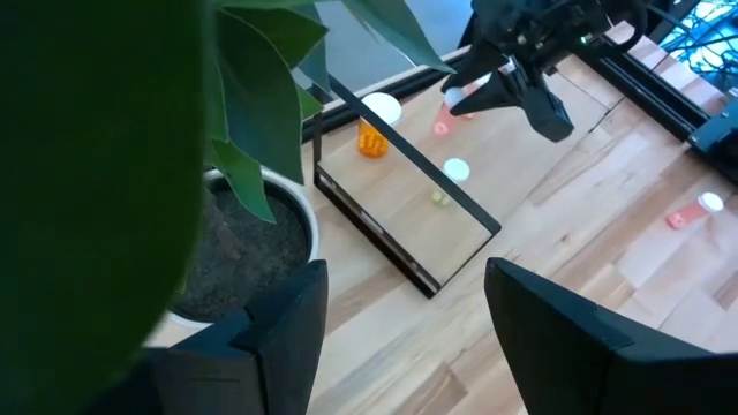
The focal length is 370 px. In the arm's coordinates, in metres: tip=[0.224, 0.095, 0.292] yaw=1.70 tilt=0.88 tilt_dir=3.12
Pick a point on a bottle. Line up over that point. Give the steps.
Bottle: at (373, 148)
Going straight down, the gripper lands at: (329, 380)
Gap right in the image ≈ 0.032 m
Gap up in the image ≈ 0.248 m
Image right, in the arm's axes = (cos(yaw), sin(yaw)) = (cos(1.70), sin(1.70)) = (-0.129, 0.992)
Image up, in the arm's axes = (-sin(yaw), cos(yaw)) = (-0.992, -0.129)
Move = gap right * image right + gap up * image up = 0.032 * (-0.129, 0.992) + 0.248 * (-0.992, -0.129) = (-0.250, 0.000) m
Goal = tip + move = (0.224, 0.095) + (-0.250, 0.000) = (-0.026, 0.095) m
Distance to move = sqrt((-0.250)^2 + 0.000^2) = 0.250 m
Lined up before moving (within 0.02 m)? 0.250 >= 0.02, so no
